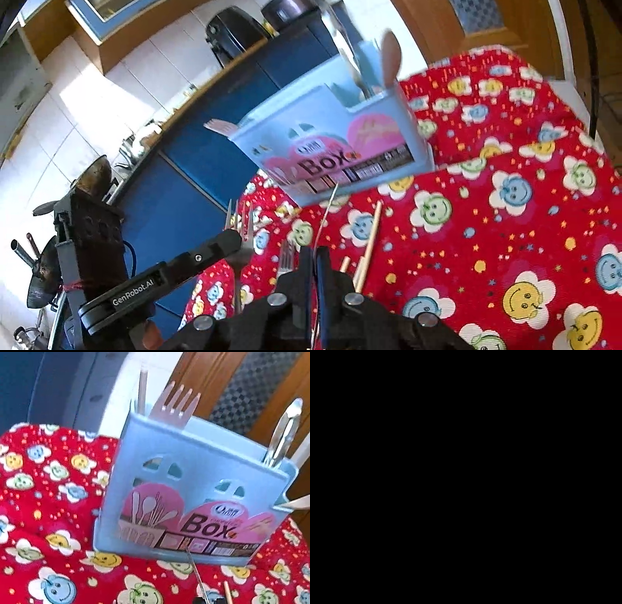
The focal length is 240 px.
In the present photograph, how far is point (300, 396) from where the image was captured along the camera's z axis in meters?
1.184

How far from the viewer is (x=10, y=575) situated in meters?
0.161

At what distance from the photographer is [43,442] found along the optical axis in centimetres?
36.9

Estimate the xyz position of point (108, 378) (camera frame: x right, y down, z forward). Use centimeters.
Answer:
(-27.4, -54.6, 123.5)

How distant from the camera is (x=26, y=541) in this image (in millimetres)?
212

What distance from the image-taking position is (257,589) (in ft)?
0.758

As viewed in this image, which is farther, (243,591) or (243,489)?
(243,591)

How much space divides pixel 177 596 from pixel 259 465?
0.134m

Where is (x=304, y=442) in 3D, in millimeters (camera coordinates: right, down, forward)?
(889, -271, 1287)

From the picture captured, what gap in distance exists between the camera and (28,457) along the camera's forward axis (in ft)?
1.071

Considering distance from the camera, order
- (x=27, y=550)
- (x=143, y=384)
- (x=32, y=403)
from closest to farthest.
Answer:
(x=143, y=384) → (x=27, y=550) → (x=32, y=403)

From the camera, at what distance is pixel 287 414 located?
240mm

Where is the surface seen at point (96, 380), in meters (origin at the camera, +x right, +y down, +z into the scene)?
(-0.303, -0.485, 1.108)

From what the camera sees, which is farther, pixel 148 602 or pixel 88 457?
pixel 88 457

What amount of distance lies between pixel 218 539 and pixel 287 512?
81 millimetres

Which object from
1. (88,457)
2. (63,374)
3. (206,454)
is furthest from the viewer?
(63,374)

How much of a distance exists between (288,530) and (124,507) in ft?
1.135

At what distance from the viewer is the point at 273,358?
1134 mm

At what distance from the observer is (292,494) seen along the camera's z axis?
1.189m

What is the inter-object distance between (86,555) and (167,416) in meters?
0.143

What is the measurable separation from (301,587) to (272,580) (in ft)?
0.175

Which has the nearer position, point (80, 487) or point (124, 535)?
point (124, 535)

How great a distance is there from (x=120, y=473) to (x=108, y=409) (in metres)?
1.373
